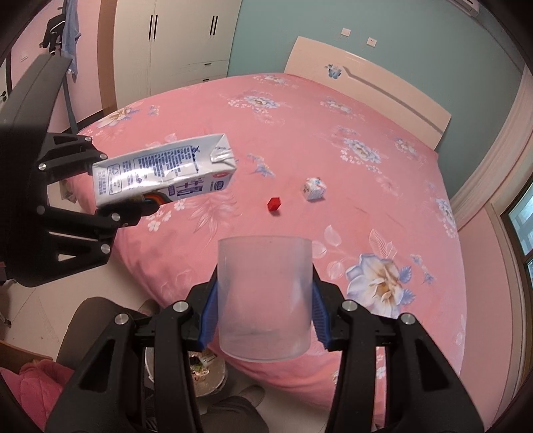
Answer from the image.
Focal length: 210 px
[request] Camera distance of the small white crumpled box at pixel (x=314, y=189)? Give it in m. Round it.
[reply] about 0.54 metres
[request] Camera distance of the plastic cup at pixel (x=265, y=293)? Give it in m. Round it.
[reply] about 0.08 metres
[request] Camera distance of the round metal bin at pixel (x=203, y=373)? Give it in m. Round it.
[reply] about 0.60 metres
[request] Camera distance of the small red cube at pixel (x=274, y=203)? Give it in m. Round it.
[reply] about 0.49 metres
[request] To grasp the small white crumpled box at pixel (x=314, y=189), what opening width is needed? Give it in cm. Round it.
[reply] about 6 centimetres
